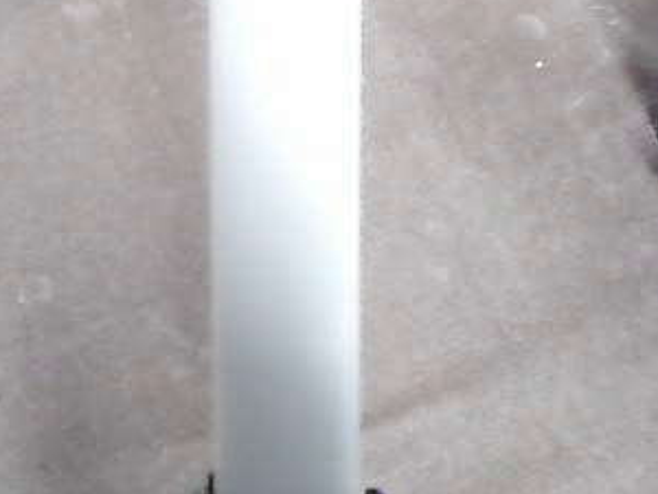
<question>How far away does pixel <231, 446> sit from the point where this was shot, in centimeters? Roughly is fine. Spell it out.</question>
<answer>Eleven centimetres.</answer>
<question>How far into the scene is the cup brush @ <284, 165>, counting from the camera, in centimeters? Roughly is fine. Spell it out.</question>
<answer>Eleven centimetres.</answer>
<question>what is distance between the cup brush @ <284, 165> and pixel <384, 385>
(in centimeters) Roughly is fine. Spell it out.</question>
<answer>Twenty-eight centimetres.</answer>
<question>Now find how far pixel <617, 433> is from pixel <91, 102>. (in centimeters) Roughly is fine. Spell it out.</question>
<answer>Twenty-six centimetres.</answer>
<question>Let me know the depth of pixel <255, 117>. (in centimeters) Roughly is fine. Spell it out.</question>
<answer>Eleven centimetres.</answer>
<question>Tell me the distance between pixel <141, 119> and pixel <255, 117>. (in centimeters) Roughly is fine. Spell it out.</question>
<answer>Thirty-four centimetres.</answer>
<question>How far is pixel <91, 102> from where the picture was taken, in centimeters? Roughly is fine. Spell it out.</question>
<answer>Forty-four centimetres.</answer>
